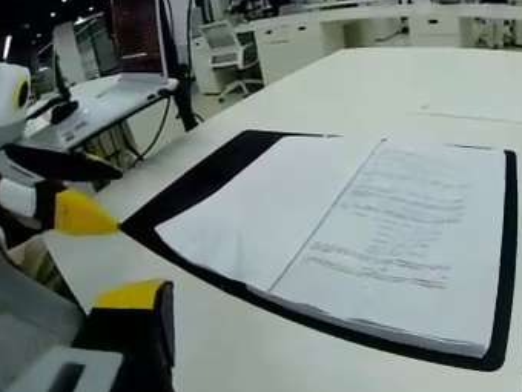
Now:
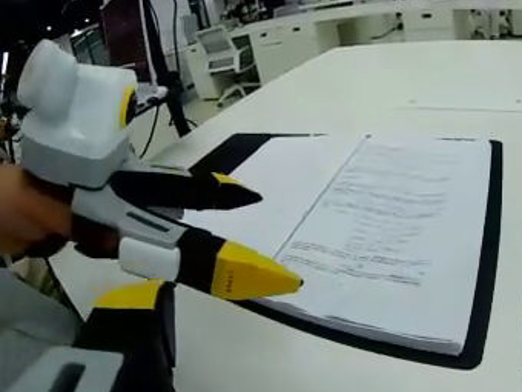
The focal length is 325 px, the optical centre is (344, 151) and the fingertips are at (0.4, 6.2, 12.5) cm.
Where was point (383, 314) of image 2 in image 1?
[408, 317]
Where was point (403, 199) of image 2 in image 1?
[422, 203]
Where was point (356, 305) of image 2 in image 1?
[381, 307]
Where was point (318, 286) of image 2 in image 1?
[341, 288]
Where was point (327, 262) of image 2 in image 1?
[350, 264]
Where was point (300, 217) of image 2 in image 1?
[319, 218]
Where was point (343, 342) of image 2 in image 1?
[363, 343]
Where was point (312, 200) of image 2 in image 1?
[330, 202]
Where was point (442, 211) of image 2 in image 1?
[462, 217]
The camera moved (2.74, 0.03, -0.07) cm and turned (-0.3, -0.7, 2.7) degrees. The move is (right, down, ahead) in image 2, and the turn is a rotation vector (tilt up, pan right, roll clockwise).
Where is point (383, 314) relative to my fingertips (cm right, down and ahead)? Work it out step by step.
Match in image 1: (408, 317)
Lens distortion: too large to triangulate
Estimated depth ~ 21.8 cm
Right of the camera ~ 2.9 cm
Down from the camera ~ 12.1 cm
Offset = (right, down, depth) - fingertips = (2.9, 12.1, 21.8) - (0.4, 6.2, 12.5) = (2.5, 5.9, 9.3) cm
Between the fingers? no
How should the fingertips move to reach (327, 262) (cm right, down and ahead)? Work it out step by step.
Match in image 1: (350, 264)
Lens distortion: small
Without the rotation = (350, 264) rotated by (0.3, 0.7, -2.7) degrees = (359, 262)
Shift in x = 359 - 327 = 32 px
Pixels from centre = 359 - 344 = 15 px
Depth = (focal length * move right - pixels from centre * move ahead) / shift = (325 * 2.74 - 15 * (-0.07)) / 32 = (890.5 - (-1.05)) / 32 = 891.55 / 32 = 27.9 cm
Right of the camera ~ -1.5 cm
Down from the camera ~ 9.9 cm
Offset = (right, down, depth) - fingertips = (-1.5, 9.9, 27.9) - (0.4, 6.2, 12.5) = (-1.9, 3.7, 15.4) cm
Between the fingers? no
